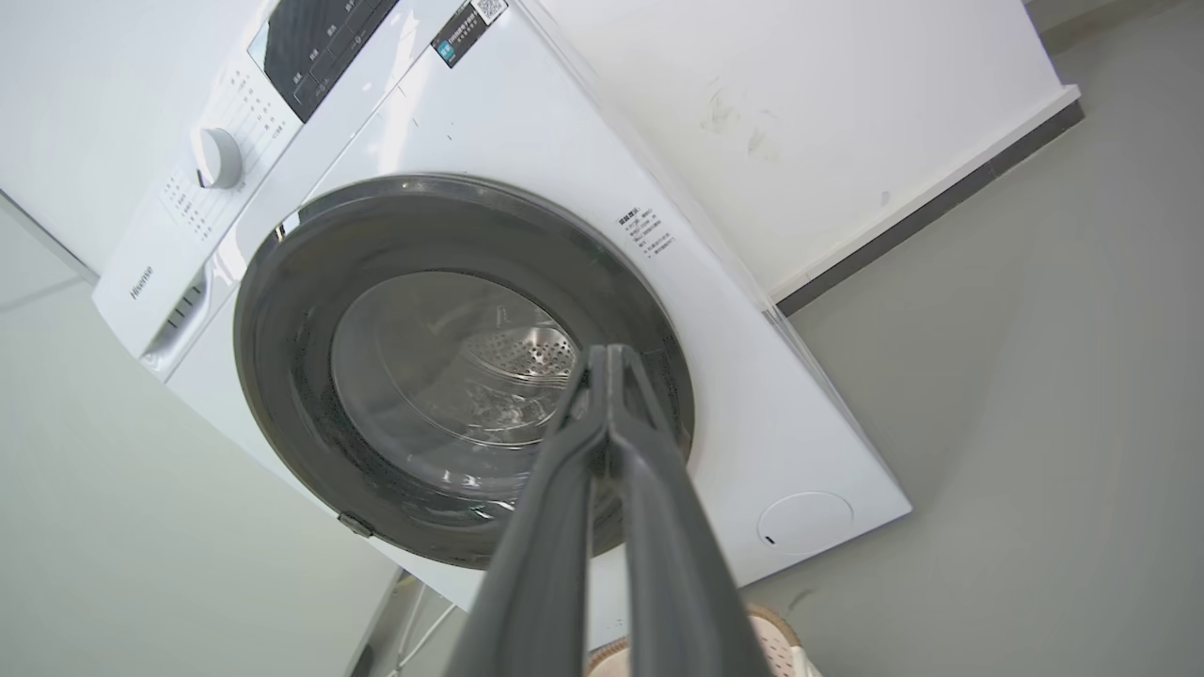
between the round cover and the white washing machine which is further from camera the round cover
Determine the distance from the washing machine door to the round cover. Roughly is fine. roughly 624 mm
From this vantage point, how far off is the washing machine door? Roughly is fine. roughly 512 mm
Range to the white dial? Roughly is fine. roughly 413 mm
